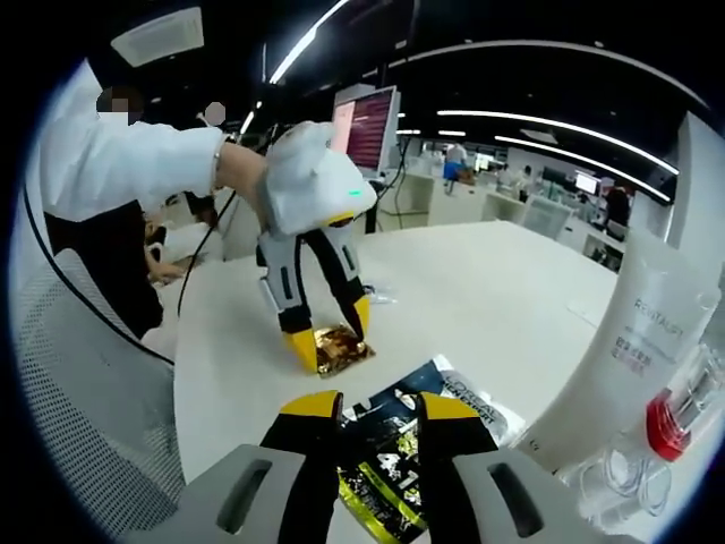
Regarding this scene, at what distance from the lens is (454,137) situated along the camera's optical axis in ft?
14.762

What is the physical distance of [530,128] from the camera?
11.613 ft

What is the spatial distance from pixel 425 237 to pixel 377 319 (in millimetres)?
358

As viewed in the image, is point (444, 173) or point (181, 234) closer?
point (181, 234)

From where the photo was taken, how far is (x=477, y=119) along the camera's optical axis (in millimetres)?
4080

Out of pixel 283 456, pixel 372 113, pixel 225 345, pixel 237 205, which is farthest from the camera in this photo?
pixel 237 205

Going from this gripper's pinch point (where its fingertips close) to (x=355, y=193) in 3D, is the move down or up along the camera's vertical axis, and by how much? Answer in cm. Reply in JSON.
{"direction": "up", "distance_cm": 11.5}

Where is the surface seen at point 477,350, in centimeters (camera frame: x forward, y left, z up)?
(25.3, -11.8, -7.8)

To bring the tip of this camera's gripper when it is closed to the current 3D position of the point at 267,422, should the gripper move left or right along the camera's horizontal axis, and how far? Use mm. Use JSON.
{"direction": "left", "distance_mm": 100}

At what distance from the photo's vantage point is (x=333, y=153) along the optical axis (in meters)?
0.144

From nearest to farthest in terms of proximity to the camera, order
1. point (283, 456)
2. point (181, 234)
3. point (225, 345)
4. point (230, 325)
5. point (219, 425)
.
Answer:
1. point (283, 456)
2. point (219, 425)
3. point (225, 345)
4. point (230, 325)
5. point (181, 234)

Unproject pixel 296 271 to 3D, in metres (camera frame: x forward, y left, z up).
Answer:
(0.192, 0.066, 0.010)

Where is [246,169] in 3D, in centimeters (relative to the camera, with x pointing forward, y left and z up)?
(16.9, 11.1, 9.8)

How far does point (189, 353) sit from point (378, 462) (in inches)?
9.08

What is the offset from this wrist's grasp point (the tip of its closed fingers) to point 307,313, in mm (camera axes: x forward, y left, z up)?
(69, 69, 30)

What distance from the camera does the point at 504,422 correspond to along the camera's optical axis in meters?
0.165

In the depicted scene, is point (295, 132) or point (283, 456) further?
point (295, 132)

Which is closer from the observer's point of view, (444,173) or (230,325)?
(230,325)

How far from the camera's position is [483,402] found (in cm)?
18.7

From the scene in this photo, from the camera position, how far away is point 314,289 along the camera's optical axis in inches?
13.55

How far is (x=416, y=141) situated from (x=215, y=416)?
18.756 feet

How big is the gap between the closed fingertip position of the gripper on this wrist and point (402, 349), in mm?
126

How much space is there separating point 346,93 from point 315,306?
14.192 ft

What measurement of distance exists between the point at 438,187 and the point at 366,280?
2756 mm

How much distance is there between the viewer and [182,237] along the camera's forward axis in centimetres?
119.2

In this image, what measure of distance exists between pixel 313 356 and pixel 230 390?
0.299 ft

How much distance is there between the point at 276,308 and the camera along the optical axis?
183 mm
